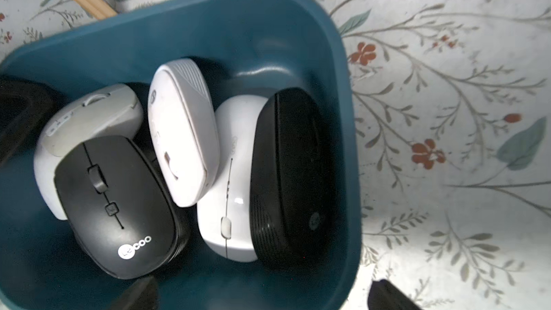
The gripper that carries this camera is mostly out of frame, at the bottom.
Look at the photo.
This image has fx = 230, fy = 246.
### does the gripper need to shift left to line up with the white mouse located at column 231, row 189
Reply YES or NO.
YES.

### Please give the horizontal and the vertical move that line up the jaws with the grey-white mouse located at column 89, row 118. I need it in cm.
Jog 12.3cm to the left and 4.0cm up.

### What is the depth gap between the gripper fingertips and the white mouse located at column 231, row 189, along the approach direction only? I need it in cm.
That'd be 6.2cm.

